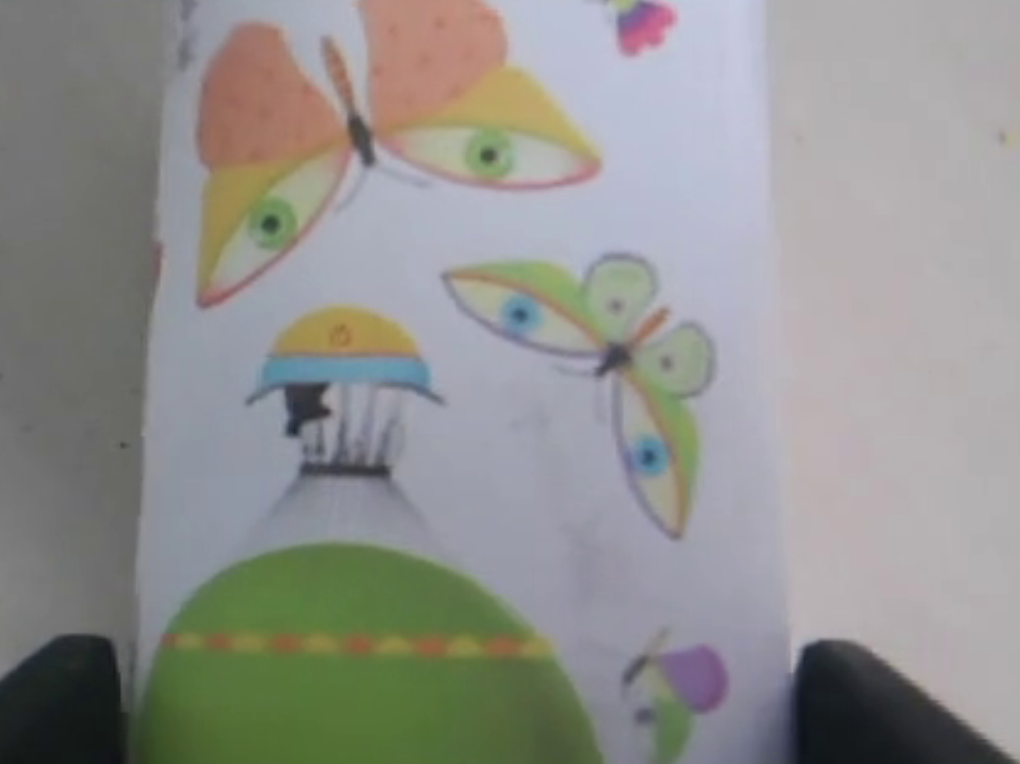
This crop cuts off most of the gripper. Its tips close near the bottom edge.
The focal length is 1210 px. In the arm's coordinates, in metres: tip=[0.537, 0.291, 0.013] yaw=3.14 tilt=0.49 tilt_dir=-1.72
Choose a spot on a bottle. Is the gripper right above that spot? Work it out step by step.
Bottle: at (457, 338)
Spot straight below the gripper: (467, 731)
Error right in the picture ~ -0.003 m
Error up in the picture ~ 0.036 m
Picture right, in the arm's axes = (cos(yaw), sin(yaw)) = (cos(3.14), sin(3.14)) = (-1.000, 0.002)
Picture up, in the arm's axes = (-sin(yaw), cos(yaw)) = (-0.002, -1.000)
Move = error right * picture right + error up * picture up = -0.003 * (-1.000, 0.002) + 0.036 * (-0.002, -1.000) = (0.003, -0.036) m
Goal = tip + move = (0.537, 0.291) + (0.003, -0.036) = (0.540, 0.255) m
Distance to move = sqrt(0.003**2 + (-0.036)**2) = 0.036 m
Lined up (within 0.02 m)? 0.036 >= 0.02, so no
